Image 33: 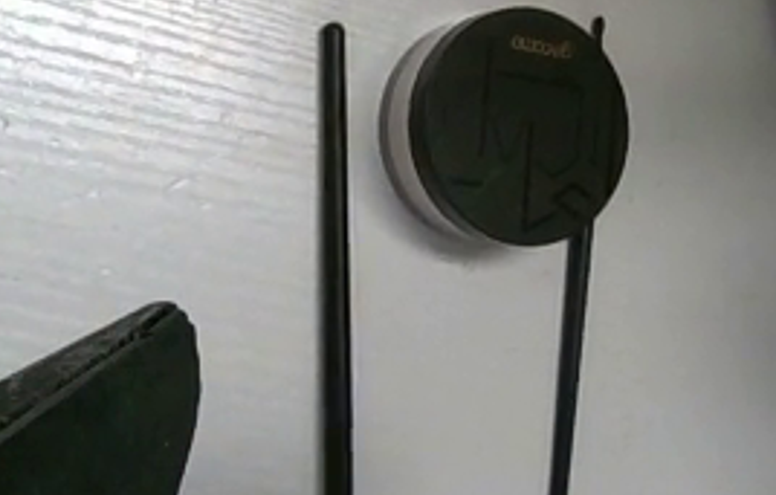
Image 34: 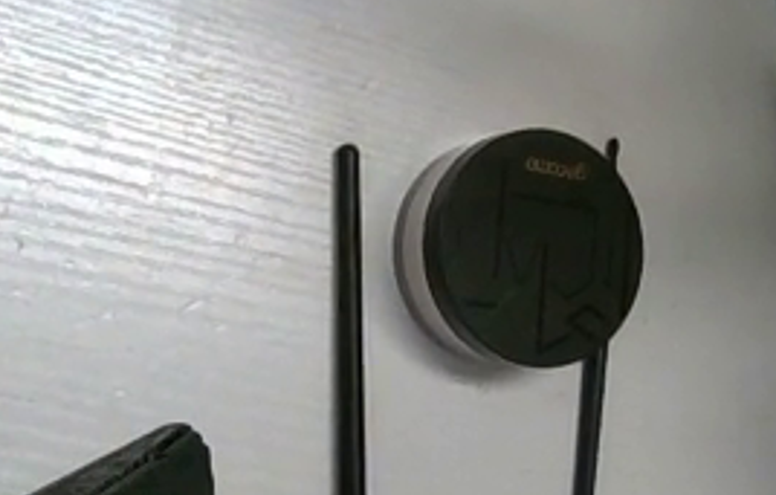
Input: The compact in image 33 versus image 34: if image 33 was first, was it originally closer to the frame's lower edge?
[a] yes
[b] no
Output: b
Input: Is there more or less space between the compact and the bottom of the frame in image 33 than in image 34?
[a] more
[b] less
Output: a
